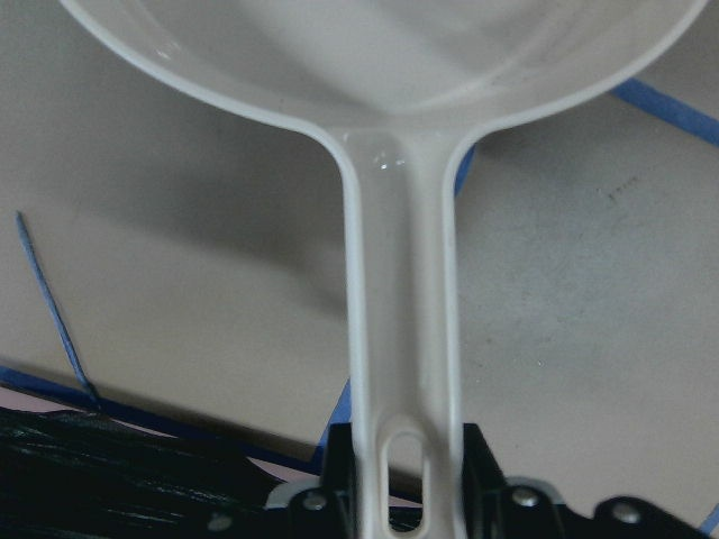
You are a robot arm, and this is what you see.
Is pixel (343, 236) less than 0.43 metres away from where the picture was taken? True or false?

true

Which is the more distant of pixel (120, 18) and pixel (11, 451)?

pixel (11, 451)

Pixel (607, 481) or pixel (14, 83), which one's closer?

pixel (14, 83)

